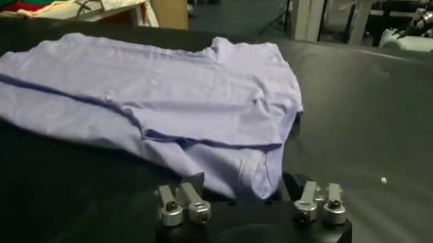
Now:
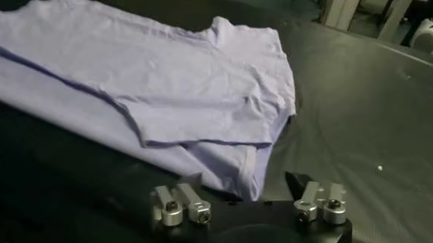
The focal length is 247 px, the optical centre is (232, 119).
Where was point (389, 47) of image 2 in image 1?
[359, 49]
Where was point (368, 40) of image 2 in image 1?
[338, 46]
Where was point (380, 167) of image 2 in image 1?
[383, 179]
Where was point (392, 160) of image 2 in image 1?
[397, 164]
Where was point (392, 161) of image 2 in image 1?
[397, 165]
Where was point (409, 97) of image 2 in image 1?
[394, 93]
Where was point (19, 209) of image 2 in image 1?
out of view
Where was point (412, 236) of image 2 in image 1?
out of view
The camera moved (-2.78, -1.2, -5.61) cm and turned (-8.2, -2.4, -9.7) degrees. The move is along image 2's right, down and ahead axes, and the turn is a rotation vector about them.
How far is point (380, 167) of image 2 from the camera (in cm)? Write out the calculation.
Match in image 1: (383, 179)
Lens distortion: small
Without the rotation = (383, 179) rotated by (8.2, 2.4, 9.7) degrees = (383, 169)
Shift in x = 383 − 380 = 3 px, too small to triangulate
Depth ≈ 30.9 cm
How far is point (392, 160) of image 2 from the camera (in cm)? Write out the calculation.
Match in image 1: (397, 164)
Lens distortion: small
Without the rotation = (397, 164) rotated by (8.2, 2.4, 9.7) degrees = (401, 157)
Shift in x = 401 − 392 = 9 px, too small to triangulate
Depth ≈ 32.2 cm
